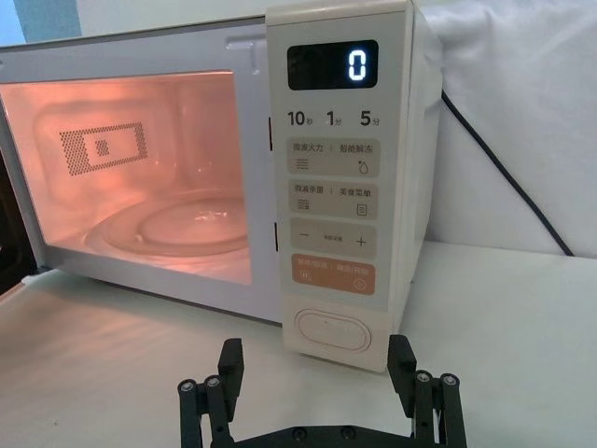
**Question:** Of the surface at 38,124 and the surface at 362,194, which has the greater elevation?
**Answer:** The surface at 38,124.

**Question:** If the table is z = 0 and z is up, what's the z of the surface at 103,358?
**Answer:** 0 inches.

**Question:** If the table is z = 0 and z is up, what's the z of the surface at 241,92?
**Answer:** 8 inches.

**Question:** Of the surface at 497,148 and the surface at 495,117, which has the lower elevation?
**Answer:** The surface at 497,148.

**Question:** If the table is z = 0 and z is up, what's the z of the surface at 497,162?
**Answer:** 4 inches.

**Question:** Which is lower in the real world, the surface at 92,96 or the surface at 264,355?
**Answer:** The surface at 264,355.

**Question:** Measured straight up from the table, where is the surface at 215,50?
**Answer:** 9 inches.

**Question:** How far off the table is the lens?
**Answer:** 8 inches.

